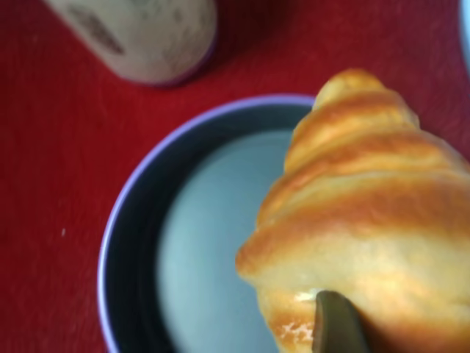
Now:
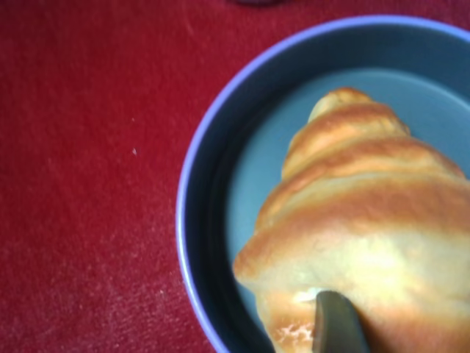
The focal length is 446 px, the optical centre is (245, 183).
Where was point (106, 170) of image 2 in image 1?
[38, 254]
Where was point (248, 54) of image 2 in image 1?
[161, 131]
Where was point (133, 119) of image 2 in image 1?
[59, 203]
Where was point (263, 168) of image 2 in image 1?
[181, 239]
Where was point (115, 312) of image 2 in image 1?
out of view
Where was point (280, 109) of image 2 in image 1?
[193, 183]
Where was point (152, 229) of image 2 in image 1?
[85, 307]
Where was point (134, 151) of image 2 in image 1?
[62, 234]
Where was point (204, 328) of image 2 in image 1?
out of view
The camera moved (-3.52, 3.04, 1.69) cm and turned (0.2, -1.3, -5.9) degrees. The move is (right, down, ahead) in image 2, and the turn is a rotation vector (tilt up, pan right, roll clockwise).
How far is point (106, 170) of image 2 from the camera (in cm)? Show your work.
Same point in image 1: (38, 254)
Lens distortion: small
Corrected for the turn = (38, 254) rotated by (-0.2, 1.3, 5.9) degrees = (44, 234)
Shift in y = 234 - 170 = 64 px
Pixels from centre = 234 - 183 = 51 px
Depth = (focal length · move down - pixels from centre · move ahead) / shift = (446 · 3.04 - 51 · 1.69) / 64 = (1355.84 - 86.19) / 64 = 1269.65 / 64 = 19.8 cm
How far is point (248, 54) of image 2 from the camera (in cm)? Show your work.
Same point in image 1: (161, 131)
Lens distortion: small
Corrected for the turn = (161, 131) rotated by (-0.2, 1.3, 5.9) degrees = (177, 125)
Shift in x = 177 - 248 = -71 px
Pixels from centre = 177 - 245 = -68 px
Depth = (focal length · move right - pixels from centre · move ahead) / shift = (446 · (-3.52) - (-68) · 1.69) / (-71) = (-1569.92 - (-114.92)) / (-71) = -1455 / (-71) = 20.5 cm
